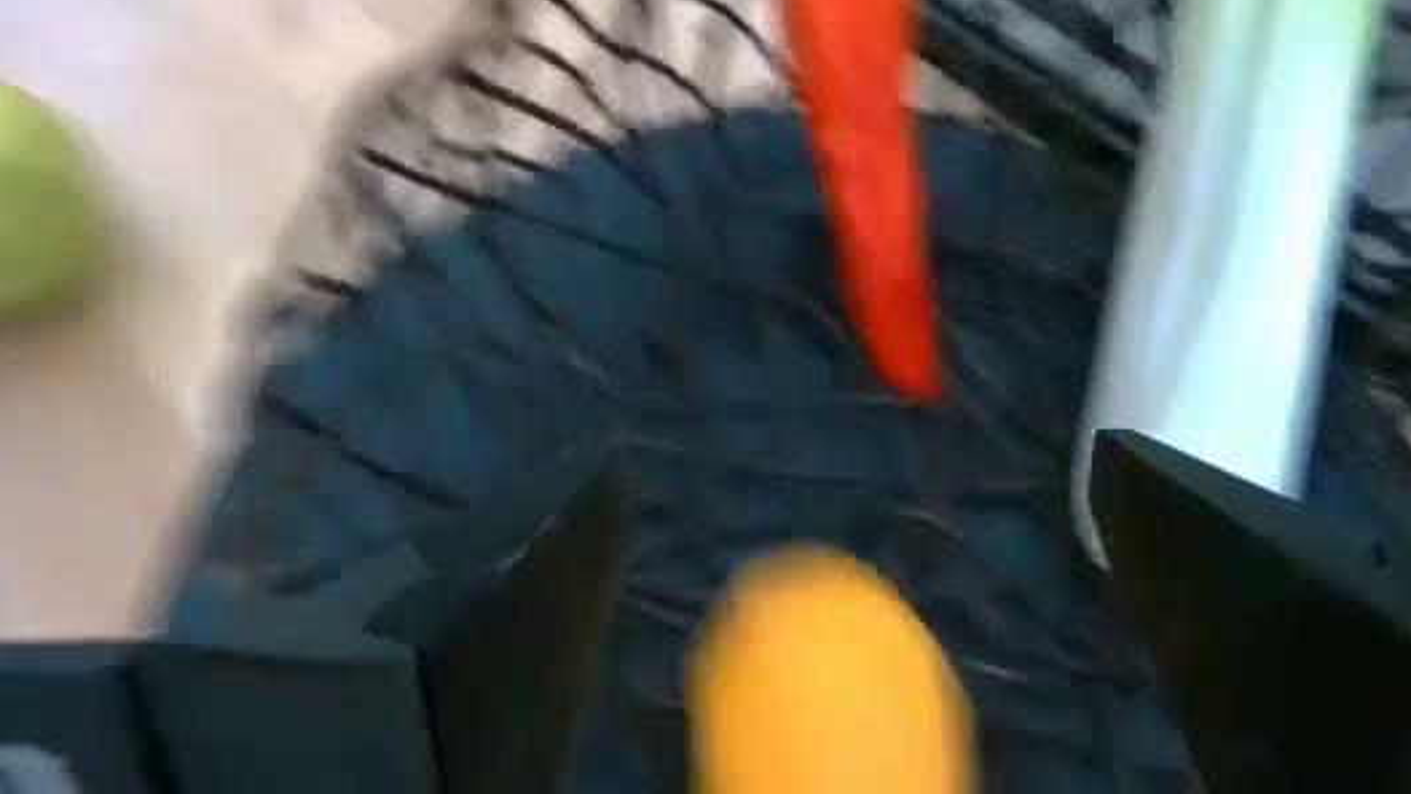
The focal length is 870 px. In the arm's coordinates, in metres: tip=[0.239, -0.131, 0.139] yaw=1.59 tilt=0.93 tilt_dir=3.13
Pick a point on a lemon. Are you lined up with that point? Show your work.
Lemon: pixel (824, 685)
Going straight down, the gripper lands at: (807, 632)
Gap right in the picture ≈ 0.004 m
Gap up in the picture ≈ -0.011 m
Picture right, in the arm's axes = (cos(yaw), sin(yaw)) = (cos(1.59), sin(1.59)) = (-0.019, 1.000)
Picture up, in the arm's axes = (-sin(yaw), cos(yaw)) = (-1.000, -0.019)
Move = gap right × picture right + gap up × picture up = 0.004 × (-0.019, 1.000) + (-0.011) × (-1.000, -0.019) = (0.011, 0.004) m
New position = tip + move = (0.239, -0.131) + (0.011, 0.004) = (0.250, -0.127) m
Length of the move = √(0.011² + 0.004²) = 0.012 m
Lined up (within 0.02 m)? 0.012 < 0.02, so yes
